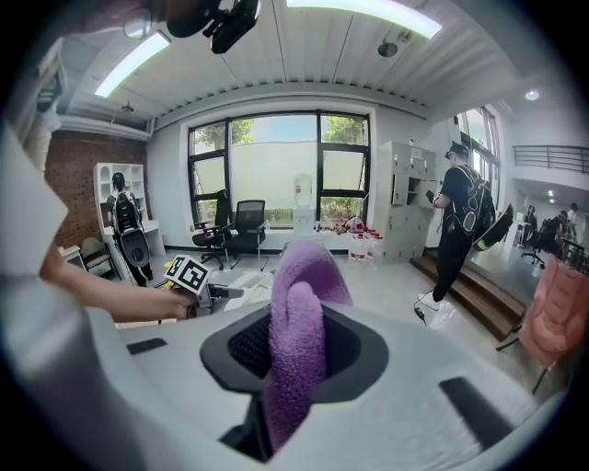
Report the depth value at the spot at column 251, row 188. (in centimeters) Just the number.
251.2
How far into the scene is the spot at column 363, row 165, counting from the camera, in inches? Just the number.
90.6
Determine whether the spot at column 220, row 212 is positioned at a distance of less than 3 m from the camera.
Yep
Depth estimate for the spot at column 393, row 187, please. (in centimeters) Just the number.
167.6
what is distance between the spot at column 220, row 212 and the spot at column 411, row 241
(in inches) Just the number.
124.7
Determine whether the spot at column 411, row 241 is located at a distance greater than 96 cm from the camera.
Yep
